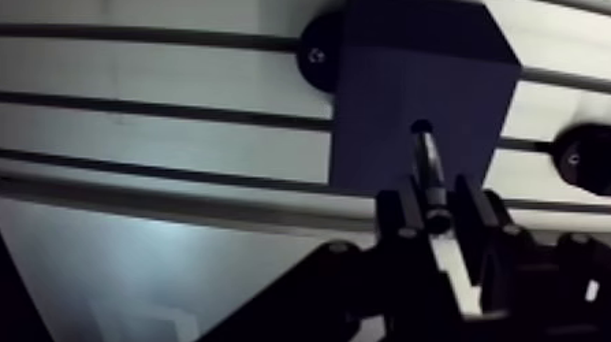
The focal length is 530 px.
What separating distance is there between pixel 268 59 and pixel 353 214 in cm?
12.7

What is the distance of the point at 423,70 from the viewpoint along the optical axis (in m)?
0.206

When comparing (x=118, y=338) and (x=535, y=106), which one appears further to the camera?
(x=118, y=338)

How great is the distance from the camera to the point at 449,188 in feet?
0.791

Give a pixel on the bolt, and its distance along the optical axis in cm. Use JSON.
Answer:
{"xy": [425, 153], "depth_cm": 19.0}

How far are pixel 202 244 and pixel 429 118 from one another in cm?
20.8

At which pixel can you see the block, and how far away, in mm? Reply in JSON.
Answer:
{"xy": [412, 88], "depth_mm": 211}

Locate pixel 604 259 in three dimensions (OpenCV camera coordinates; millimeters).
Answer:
(75, 23, 116)

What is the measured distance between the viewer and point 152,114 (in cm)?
31.4

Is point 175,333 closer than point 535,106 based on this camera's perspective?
No

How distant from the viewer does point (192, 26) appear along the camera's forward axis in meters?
0.274

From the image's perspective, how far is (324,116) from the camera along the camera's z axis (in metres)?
0.307

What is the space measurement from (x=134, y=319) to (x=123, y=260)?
0.084 metres

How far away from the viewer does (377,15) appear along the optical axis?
0.740ft

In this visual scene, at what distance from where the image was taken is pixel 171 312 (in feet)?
1.402

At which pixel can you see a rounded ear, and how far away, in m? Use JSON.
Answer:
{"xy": [317, 54], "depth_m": 0.267}

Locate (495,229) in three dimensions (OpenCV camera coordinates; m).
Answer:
(0.052, 0.016, 0.136)

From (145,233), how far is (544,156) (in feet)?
0.914

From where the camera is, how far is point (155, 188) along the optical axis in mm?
353

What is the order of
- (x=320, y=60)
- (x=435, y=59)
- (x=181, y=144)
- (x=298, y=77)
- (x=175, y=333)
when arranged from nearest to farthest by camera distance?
(x=435, y=59) → (x=320, y=60) → (x=298, y=77) → (x=181, y=144) → (x=175, y=333)
